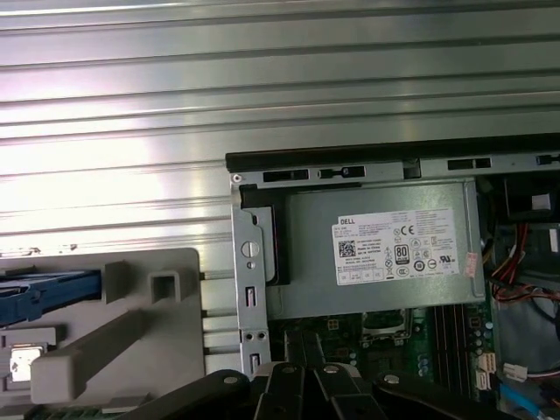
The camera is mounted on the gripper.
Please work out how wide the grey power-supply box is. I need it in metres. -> Close to 0.08 meters.
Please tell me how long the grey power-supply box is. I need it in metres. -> I'd guess 0.12 meters.
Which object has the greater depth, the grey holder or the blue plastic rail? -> The grey holder, by depth.
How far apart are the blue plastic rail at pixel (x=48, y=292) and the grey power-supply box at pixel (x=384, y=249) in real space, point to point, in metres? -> That's roughly 0.24 meters.
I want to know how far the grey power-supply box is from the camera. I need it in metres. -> Around 0.22 meters.
